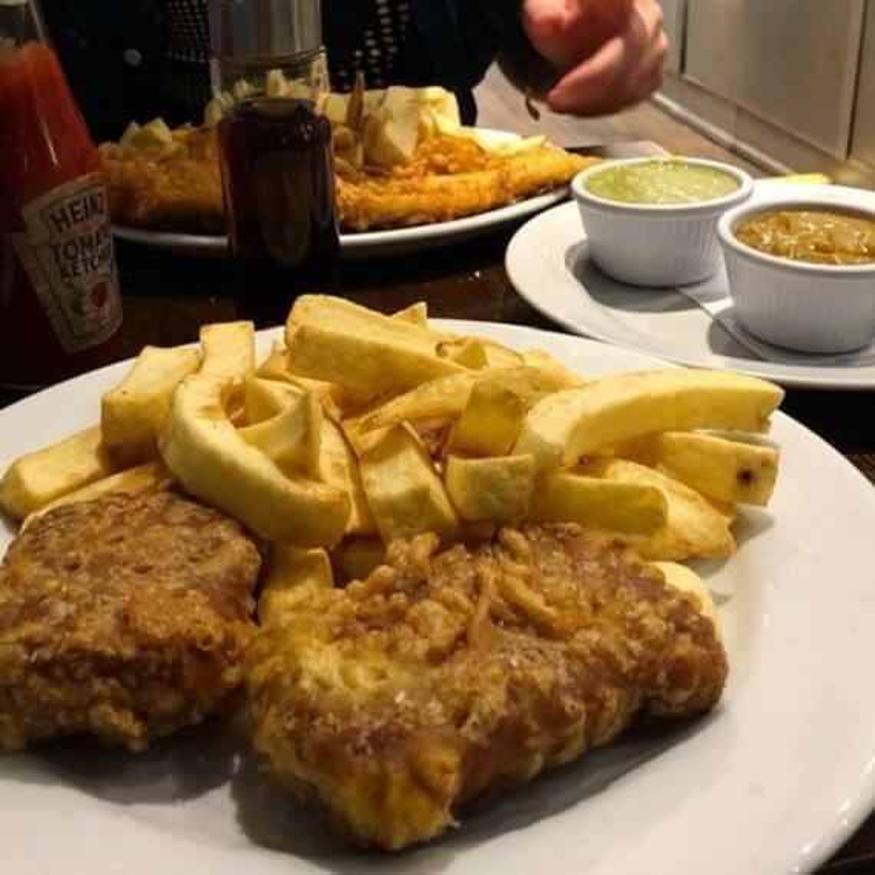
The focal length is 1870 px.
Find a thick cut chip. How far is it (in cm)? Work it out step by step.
Location: (643, 412)
Opposite edges: (521, 433), (782, 390)
Size in pixels = √((782 − 521)² + (433 − 390)²) = 265 px
Real size ≈ 9.4 cm
Distance = focal length × real size ÷ size in pixels = 1870 × 9.4 ÷ 265 = 66.3 cm
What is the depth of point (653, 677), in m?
0.58
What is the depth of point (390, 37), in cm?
117.4
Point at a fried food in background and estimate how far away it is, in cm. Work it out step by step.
Location: (372, 163)
Opposite edges: (109, 172), (584, 158)
Size in pixels = √((584 − 109)² + (172 − 158)²) = 475 px
Real size ≈ 24.1 cm
Distance = focal length × real size ÷ size in pixels = 1870 × 24.1 ÷ 475 = 94.9 cm
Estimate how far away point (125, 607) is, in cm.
58.8
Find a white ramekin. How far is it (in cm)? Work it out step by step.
Location: (656, 231)
Opposite edges: (587, 234), (749, 195)
Size in pixels = √((749 − 587)² + (234 − 195)²) = 167 px
Real size ≈ 7.7 cm
Distance = focal length × real size ÷ size in pixels = 1870 × 7.7 ÷ 167 = 86.2 cm
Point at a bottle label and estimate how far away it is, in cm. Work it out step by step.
Location: (72, 261)
Opposite edges: (62, 186), (85, 347)
Size in pixels = √((85 − 62)² + (347 − 186)²) = 163 px
Real size ≈ 6.7 cm
Distance = focal length × real size ÷ size in pixels = 1870 × 6.7 ÷ 163 = 76.9 cm
